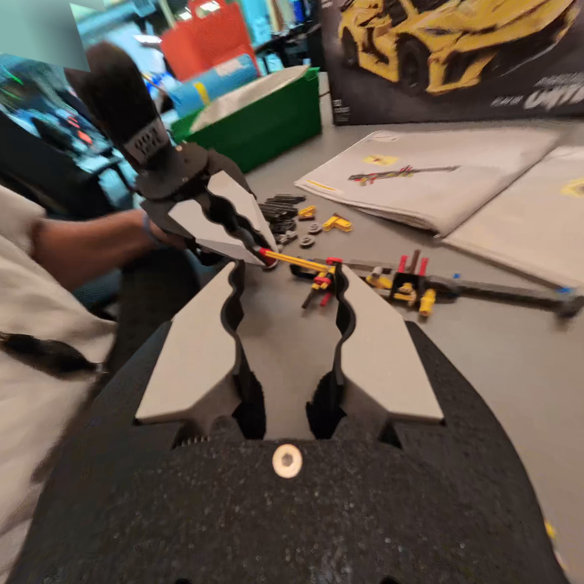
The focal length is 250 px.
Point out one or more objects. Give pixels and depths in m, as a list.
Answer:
- yellow axle (300, 260): 0.185 m
- open instruction booklet (426, 177): 0.297 m
- green bin (262, 126): 0.460 m
- car box (442, 57): 0.343 m

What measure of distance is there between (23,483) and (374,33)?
618mm

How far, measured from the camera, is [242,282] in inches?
5.26

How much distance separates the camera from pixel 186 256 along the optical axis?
1.134 feet

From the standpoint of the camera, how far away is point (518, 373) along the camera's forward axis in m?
0.152

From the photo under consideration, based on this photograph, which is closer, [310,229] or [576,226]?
[576,226]

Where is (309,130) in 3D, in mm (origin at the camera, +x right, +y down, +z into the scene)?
(37, -337, 511)

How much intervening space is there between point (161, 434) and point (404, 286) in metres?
0.195

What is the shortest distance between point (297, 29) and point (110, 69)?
3.406 metres

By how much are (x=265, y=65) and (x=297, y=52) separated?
3.864ft

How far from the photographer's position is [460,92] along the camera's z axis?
0.355 meters

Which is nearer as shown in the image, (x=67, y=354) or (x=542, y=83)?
(x=67, y=354)

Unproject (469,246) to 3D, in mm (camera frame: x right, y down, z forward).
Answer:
(159, -41, 220)

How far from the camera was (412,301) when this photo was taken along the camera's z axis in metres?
0.196

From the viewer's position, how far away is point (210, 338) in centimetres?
8.4

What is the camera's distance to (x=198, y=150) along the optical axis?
0.233 meters

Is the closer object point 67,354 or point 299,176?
point 67,354

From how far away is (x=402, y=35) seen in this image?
35.6 cm
